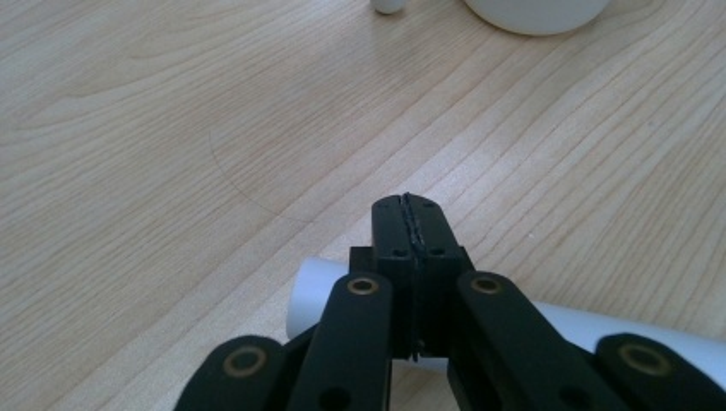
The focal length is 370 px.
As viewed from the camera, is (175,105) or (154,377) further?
(175,105)

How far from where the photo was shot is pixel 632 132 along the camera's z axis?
144 mm

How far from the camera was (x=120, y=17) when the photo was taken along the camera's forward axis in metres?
0.169

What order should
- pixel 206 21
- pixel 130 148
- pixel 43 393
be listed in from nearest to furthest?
pixel 43 393 → pixel 130 148 → pixel 206 21

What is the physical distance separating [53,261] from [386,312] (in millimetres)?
133

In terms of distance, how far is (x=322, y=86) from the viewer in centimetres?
15.4

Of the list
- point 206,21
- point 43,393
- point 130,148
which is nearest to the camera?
point 43,393

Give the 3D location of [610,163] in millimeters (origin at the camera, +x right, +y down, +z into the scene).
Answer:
(93, -16, 140)

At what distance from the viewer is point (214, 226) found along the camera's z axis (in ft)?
0.441

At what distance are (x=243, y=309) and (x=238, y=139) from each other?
0.065 m

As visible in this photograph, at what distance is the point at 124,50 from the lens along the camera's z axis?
0.163m

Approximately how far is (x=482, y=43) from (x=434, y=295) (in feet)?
0.415

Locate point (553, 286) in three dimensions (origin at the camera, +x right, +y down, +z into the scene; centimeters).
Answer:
(6.4, 2.7, 12.5)

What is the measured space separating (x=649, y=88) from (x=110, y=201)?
21.7 cm

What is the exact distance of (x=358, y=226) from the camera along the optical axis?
133 millimetres

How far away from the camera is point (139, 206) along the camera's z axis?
0.138 m

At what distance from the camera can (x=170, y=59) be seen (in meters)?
0.161

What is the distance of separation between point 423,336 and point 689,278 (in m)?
0.107

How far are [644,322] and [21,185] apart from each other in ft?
0.750

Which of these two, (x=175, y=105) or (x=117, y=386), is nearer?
(x=117, y=386)

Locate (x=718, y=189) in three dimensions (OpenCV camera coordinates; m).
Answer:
(0.130, -0.006, 0.135)

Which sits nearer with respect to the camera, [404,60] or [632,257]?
[632,257]

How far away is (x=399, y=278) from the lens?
0.254 feet
